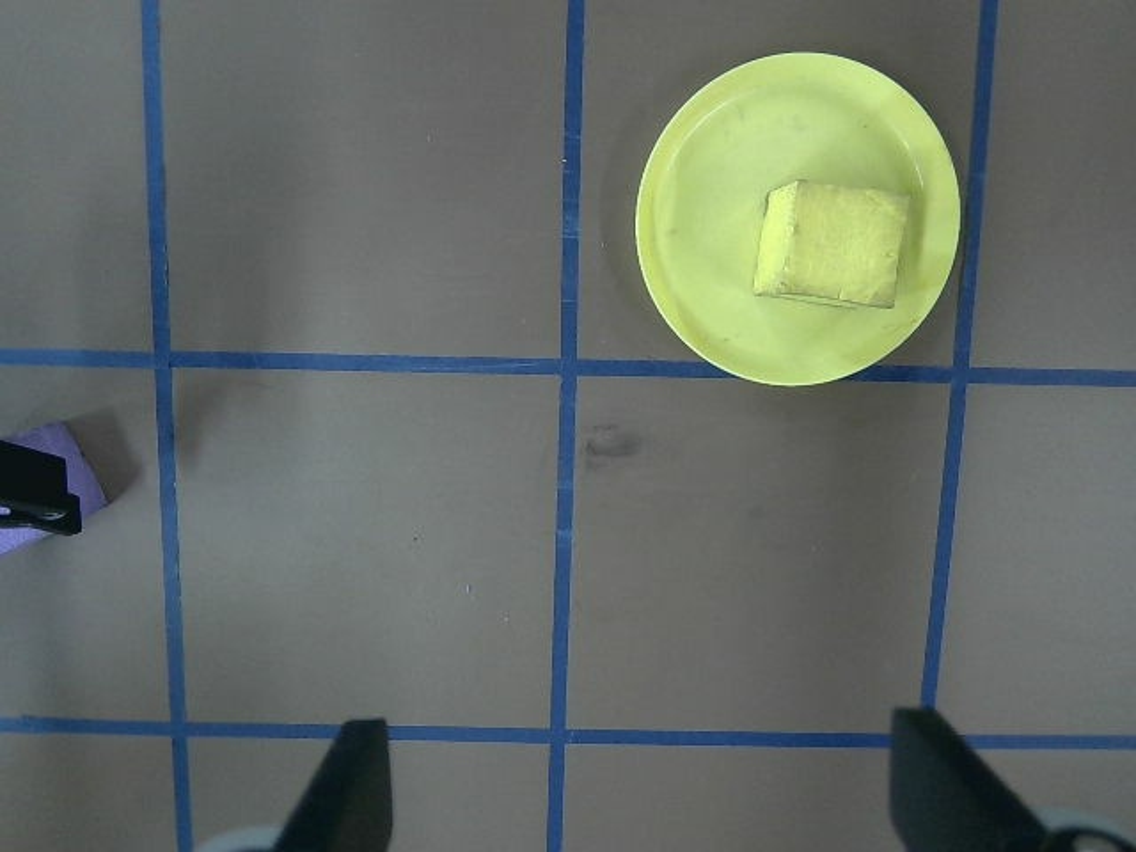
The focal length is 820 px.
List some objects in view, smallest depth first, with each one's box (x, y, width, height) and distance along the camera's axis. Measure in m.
- yellow block: [754, 181, 155, 128]; 0.426 m
- yellow plate: [635, 53, 325, 332]; 0.473 m

